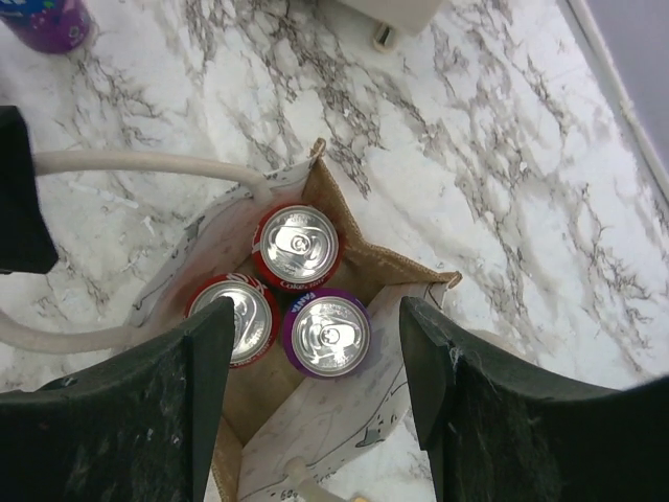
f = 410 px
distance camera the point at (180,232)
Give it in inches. Depth: 15.0 inches.
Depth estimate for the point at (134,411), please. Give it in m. 0.072 metres from the camera.
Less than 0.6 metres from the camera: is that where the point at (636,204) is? Yes.
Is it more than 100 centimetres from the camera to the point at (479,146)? No.
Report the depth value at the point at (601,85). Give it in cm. Its depth is about 48.9 centimetres.
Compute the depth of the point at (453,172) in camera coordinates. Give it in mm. Depth: 439 millimetres.
